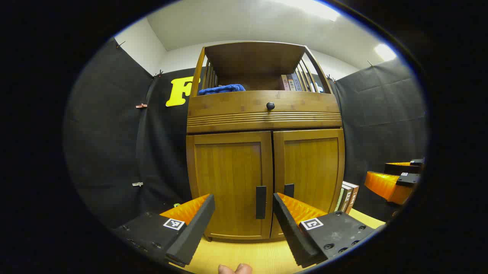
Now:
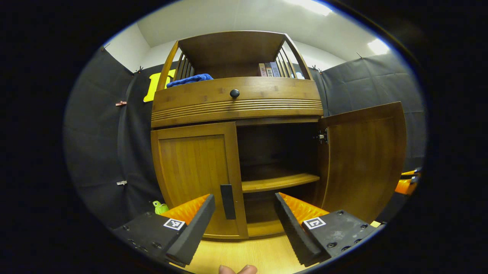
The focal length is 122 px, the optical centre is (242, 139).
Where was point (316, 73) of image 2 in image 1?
[330, 82]
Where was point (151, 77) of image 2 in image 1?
[172, 81]
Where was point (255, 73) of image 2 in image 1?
[277, 84]
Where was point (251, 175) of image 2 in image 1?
hidden
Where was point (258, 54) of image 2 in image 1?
[280, 66]
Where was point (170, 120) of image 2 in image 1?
[208, 127]
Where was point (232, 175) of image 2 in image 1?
[266, 179]
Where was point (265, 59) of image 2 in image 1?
[286, 70]
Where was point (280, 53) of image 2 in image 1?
[300, 64]
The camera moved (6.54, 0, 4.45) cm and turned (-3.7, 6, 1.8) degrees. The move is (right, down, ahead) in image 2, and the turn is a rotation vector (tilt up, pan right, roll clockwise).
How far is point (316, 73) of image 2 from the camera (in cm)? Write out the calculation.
Match in image 1: (330, 82)
Lens distortion: too large to triangulate
Depth ≈ 98.0 cm
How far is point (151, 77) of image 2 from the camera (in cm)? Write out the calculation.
Match in image 1: (172, 81)
Lens distortion: too large to triangulate
Depth ≈ 68.3 cm
